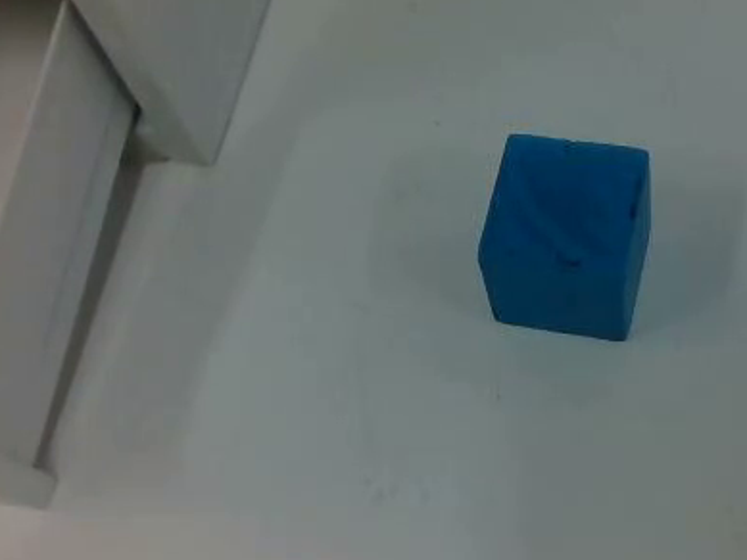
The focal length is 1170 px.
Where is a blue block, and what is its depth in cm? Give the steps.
Location: (567, 223)
Edges: (550, 328), (579, 143)
Size in pixels = √((579 − 550)² + (328 − 143)²) = 187 px
Physical size ≈ 6.6 cm
Distance from the camera = focal length × physical size ÷ size in pixels = 1170 × 6.6 ÷ 187 = 41.3 cm
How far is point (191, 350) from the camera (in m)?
0.434
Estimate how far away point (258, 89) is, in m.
0.482
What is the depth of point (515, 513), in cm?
39.7
